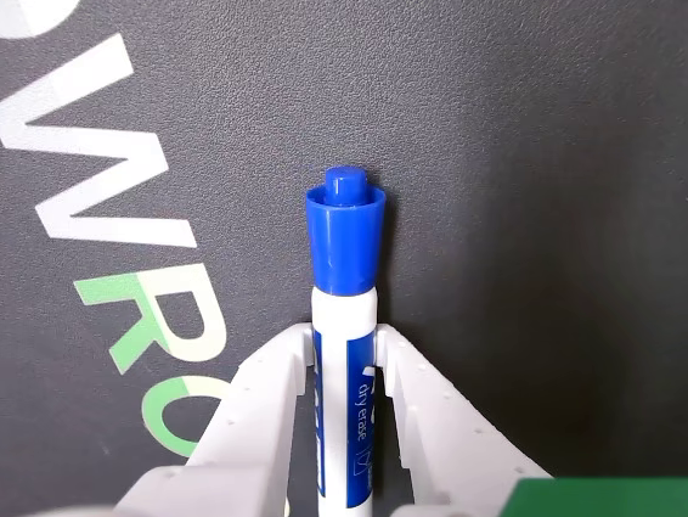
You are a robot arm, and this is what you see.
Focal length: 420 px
From where the picture was taken, the spot at (208, 304) is about 119 mm away.
The spot at (658, 412) sits 129 mm from the camera.
Ranking the spot at (18, 58) and the spot at (58, 262) by depth, the farther comes out as the spot at (58, 262).
The distance from the spot at (208, 304) to the spot at (365, 324) is 46 mm.
The estimated depth of the spot at (462, 389) from the camera is 128 mm.
The picture puts the spot at (365, 324) at a depth of 104 mm.
